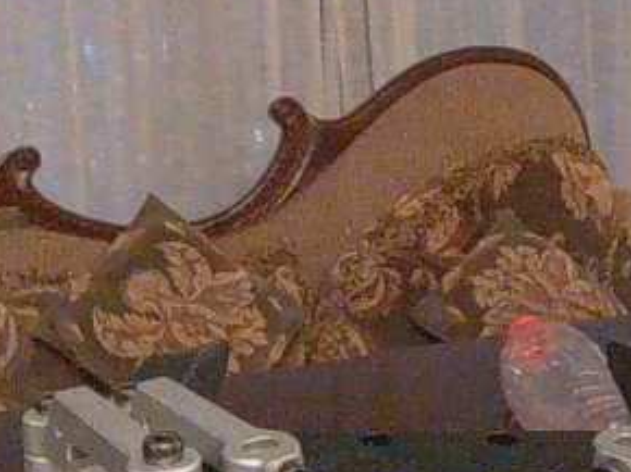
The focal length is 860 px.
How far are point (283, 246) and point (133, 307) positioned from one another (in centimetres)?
42.8

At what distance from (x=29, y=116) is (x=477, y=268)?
133.3cm

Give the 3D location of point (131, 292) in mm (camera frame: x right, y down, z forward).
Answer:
(-319, 95, 1541)

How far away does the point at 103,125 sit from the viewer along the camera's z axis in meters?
2.429

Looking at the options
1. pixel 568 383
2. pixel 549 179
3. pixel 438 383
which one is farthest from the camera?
pixel 549 179

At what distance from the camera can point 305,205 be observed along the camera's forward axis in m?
1.980

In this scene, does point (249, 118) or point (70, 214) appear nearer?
point (70, 214)

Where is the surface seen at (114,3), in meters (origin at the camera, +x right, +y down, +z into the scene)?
(-0.556, -0.648, 2.374)

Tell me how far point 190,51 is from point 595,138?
4.711 ft

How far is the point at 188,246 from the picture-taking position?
1.615 m

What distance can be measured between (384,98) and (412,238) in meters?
0.406

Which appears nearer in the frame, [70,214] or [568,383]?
[568,383]

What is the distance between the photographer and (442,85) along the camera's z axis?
204.0 cm

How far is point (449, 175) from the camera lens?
1.867m

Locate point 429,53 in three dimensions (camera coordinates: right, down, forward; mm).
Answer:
(367, -588, 2700)

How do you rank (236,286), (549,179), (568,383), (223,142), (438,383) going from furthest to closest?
1. (223,142)
2. (549,179)
3. (236,286)
4. (438,383)
5. (568,383)

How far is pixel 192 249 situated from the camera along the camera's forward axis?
1.616 metres

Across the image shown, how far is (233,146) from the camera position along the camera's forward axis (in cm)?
256.0

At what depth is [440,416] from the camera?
1.863 ft

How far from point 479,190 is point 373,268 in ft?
0.974

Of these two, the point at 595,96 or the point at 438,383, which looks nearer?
the point at 438,383

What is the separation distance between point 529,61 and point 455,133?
0.978 ft

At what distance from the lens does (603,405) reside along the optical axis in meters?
0.433
